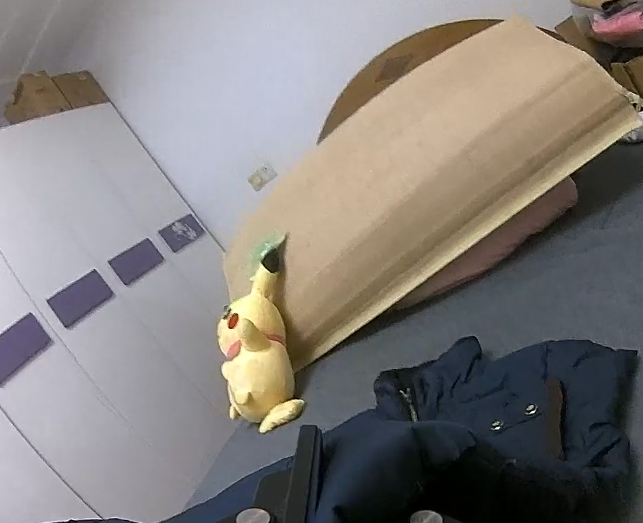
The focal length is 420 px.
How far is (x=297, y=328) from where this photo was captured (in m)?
1.01

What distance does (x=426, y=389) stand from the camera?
511 mm

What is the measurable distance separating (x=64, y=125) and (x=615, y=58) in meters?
2.54

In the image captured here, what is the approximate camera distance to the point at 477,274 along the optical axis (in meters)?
0.84

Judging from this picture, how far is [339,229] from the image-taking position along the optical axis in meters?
0.93

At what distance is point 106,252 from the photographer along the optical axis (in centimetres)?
178.2

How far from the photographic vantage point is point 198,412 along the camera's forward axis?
174.4 cm

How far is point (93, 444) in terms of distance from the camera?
50.86 inches

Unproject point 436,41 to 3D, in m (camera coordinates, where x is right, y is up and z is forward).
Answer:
(0.473, 0.953, 1.574)

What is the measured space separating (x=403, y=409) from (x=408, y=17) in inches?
68.09

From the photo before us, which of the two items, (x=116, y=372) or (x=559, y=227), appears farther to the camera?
(x=116, y=372)

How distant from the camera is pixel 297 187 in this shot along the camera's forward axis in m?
1.11

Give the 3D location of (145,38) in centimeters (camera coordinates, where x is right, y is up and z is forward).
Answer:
(-101.3, 134.5, 207.2)

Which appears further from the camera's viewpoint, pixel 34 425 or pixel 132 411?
pixel 132 411

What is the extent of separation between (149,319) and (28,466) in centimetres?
87.7

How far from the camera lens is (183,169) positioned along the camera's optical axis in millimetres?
2324

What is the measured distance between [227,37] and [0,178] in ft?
4.26

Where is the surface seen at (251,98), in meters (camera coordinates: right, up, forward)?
(-0.355, 0.846, 2.037)

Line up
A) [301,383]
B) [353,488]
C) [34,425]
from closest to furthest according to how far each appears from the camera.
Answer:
1. [353,488]
2. [301,383]
3. [34,425]

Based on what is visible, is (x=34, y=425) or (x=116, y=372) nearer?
(x=34, y=425)

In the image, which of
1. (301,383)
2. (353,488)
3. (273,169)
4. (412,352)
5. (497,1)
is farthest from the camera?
(273,169)

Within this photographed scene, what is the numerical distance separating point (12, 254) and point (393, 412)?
5.392 feet

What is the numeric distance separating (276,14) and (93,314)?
1623 millimetres
